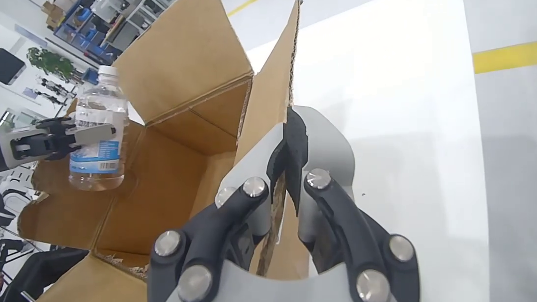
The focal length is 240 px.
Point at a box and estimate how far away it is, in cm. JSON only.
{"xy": [186, 74], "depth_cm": 33.8}
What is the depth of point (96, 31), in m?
4.583
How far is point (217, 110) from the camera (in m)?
0.369
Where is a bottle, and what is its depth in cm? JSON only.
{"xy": [96, 166], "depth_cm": 31.4}
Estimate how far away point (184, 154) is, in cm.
49.7
